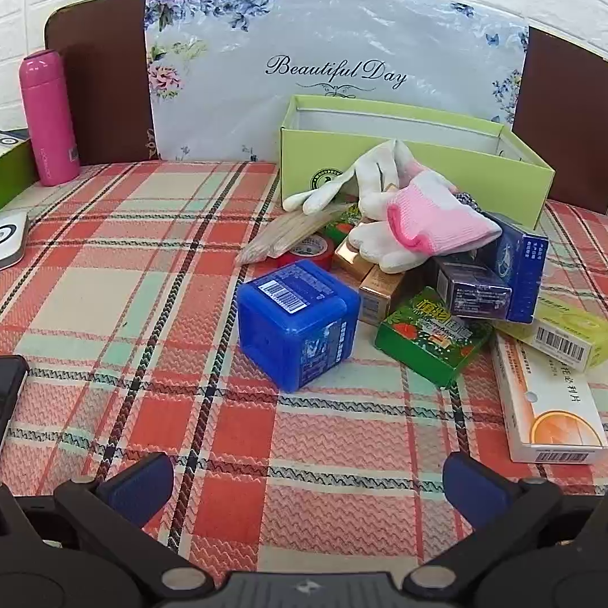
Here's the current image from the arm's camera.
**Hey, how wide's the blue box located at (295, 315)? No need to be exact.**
76 mm.

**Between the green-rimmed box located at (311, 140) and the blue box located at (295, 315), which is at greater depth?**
The green-rimmed box.

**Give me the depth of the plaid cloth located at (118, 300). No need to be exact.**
309 mm.

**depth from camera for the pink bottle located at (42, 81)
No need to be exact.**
376 mm.

